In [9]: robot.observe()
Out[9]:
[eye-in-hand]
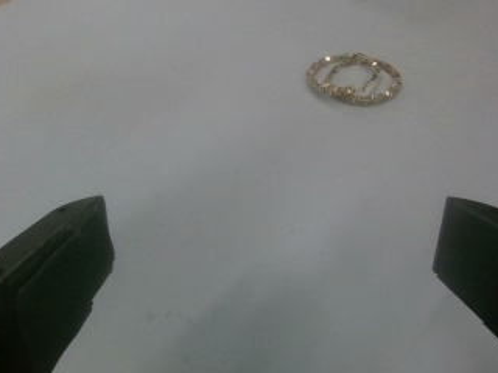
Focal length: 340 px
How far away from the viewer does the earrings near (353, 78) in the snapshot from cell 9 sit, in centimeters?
~21 cm.
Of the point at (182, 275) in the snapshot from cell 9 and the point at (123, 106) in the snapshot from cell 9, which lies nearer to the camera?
The point at (182, 275) in the snapshot from cell 9.
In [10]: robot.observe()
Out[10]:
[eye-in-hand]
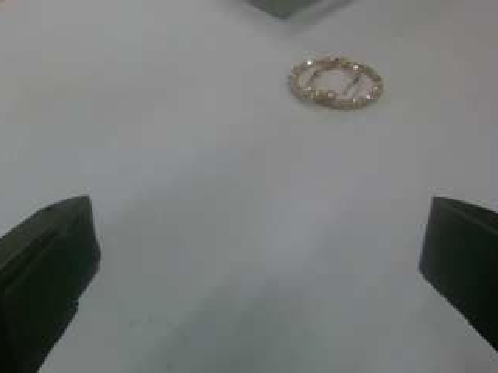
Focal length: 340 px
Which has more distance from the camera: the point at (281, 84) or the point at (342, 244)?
The point at (281, 84).
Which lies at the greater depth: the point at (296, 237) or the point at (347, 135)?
The point at (347, 135).
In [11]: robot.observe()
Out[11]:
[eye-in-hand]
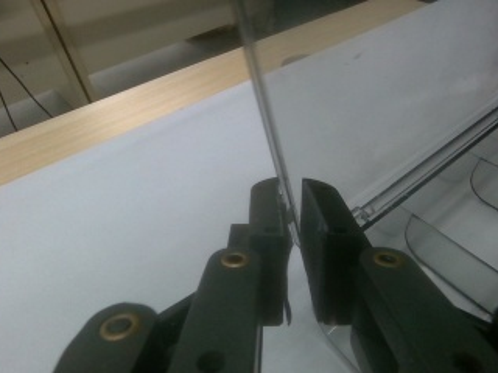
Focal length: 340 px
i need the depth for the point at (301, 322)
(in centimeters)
~15 cm.
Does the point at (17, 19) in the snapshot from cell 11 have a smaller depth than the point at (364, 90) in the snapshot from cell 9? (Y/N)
N.
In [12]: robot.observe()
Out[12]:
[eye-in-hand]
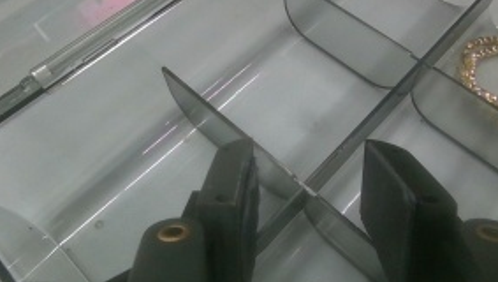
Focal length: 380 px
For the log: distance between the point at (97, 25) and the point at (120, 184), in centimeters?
~8 cm.
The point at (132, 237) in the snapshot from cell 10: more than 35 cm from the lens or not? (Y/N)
N.
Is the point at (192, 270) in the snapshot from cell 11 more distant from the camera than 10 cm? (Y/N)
Y.
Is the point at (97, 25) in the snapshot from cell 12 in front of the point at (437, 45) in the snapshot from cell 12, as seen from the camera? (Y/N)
N.
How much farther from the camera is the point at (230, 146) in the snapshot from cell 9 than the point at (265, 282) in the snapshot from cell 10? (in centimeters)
4 cm.
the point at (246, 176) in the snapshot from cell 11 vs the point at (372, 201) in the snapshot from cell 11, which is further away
The point at (246, 176) in the snapshot from cell 11.
